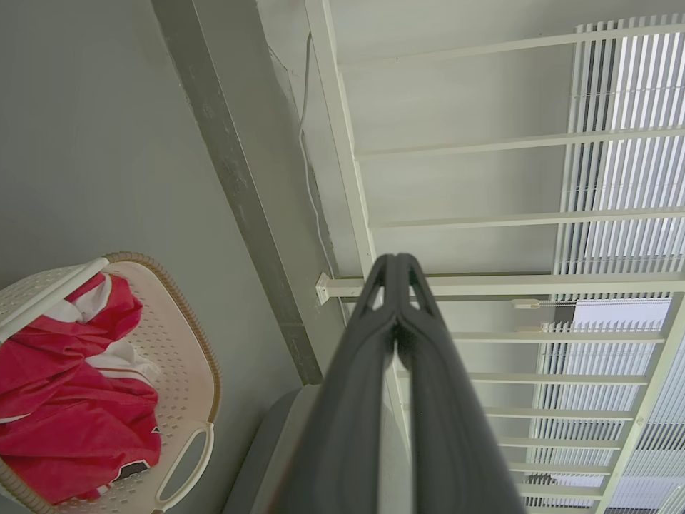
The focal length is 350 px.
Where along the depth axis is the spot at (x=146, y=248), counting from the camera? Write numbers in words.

Five hundred seventy-six millimetres

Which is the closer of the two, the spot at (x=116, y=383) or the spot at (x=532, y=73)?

The spot at (x=116, y=383)

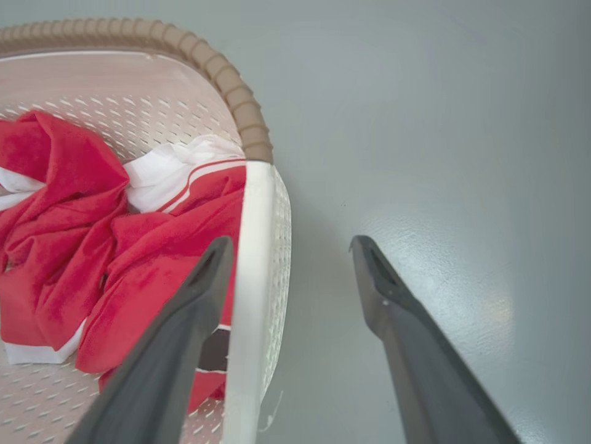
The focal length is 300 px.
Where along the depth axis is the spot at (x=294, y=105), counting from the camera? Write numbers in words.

Two hundred fifty-five millimetres

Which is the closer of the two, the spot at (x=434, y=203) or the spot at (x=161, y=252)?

The spot at (x=161, y=252)

